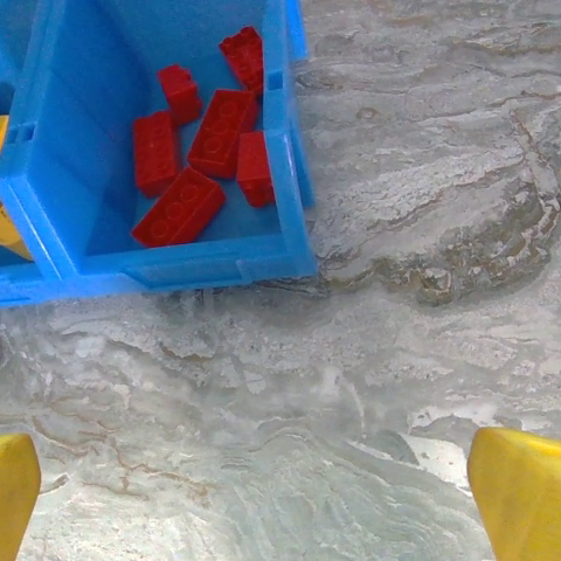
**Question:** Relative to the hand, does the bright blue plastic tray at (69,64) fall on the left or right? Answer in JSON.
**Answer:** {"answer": "left"}

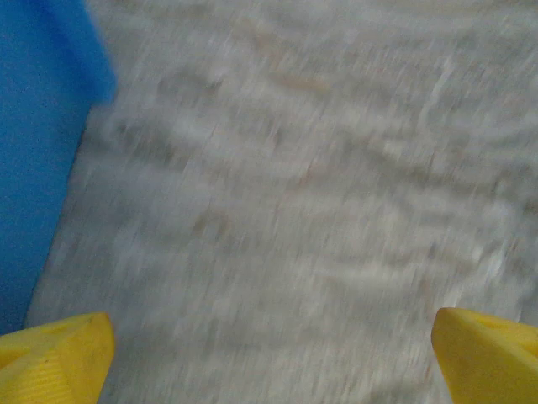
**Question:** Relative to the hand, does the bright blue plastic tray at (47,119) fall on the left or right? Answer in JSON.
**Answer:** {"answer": "left"}

